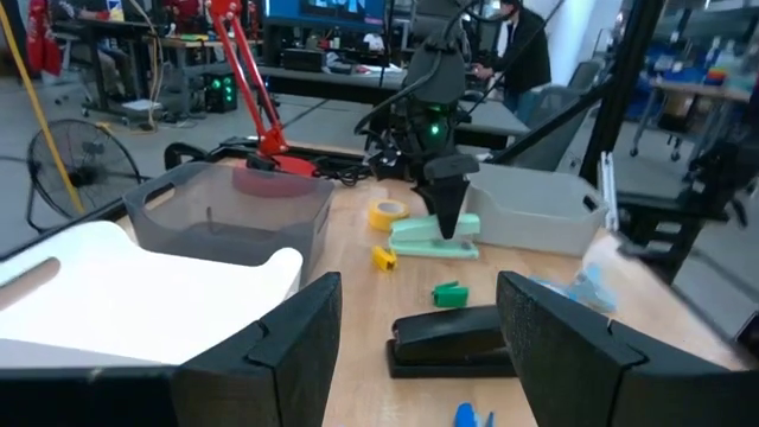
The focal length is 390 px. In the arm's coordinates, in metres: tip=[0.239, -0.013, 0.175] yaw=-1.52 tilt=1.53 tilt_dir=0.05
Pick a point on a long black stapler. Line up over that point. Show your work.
Long black stapler: pixel (446, 344)
Where the gripper would land: below the picture
Error right in the picture: about 0.059 m
Error up in the picture: about 0.150 m
Picture right, in the arm's axes = (cos(yaw), sin(yaw)) = (cos(-1.52), sin(-1.52)) = (0.051, -0.999)
Picture up, in the arm's axes = (-sin(yaw), cos(yaw)) = (0.999, 0.051)
Move = error right * picture right + error up * picture up = 0.059 * (0.051, -0.999) + 0.150 * (0.999, 0.051) = (0.153, -0.051) m
Target = tip + move = (0.239, -0.013) + (0.153, -0.051) = (0.392, -0.064) m
Length of the move = sqrt(0.153^2 + (-0.051)^2) = 0.161 m
Already lined up (within 0.02 m)? 0.161 >= 0.02, so no
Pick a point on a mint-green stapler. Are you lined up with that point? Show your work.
Mint-green stapler: pixel (418, 241)
Where the gripper would land: below the picture
Error right in the picture: about 0.053 m
Error up in the picture: about 0.356 m
Picture right, in the arm's axes = (cos(yaw), sin(yaw)) = (cos(-1.52), sin(-1.52)) = (0.051, -0.999)
Picture up, in the arm's axes = (-sin(yaw), cos(yaw)) = (0.999, 0.051)
Move = error right * picture right + error up * picture up = 0.053 * (0.051, -0.999) + 0.356 * (0.999, 0.051) = (0.358, -0.035) m
Target = tip + move = (0.239, -0.013) + (0.358, -0.035) = (0.597, -0.048) m
Length of the move = sqrt(0.358^2 + (-0.035)^2) = 0.360 m
Lined up (within 0.02 m)? 0.360 >= 0.02, so no
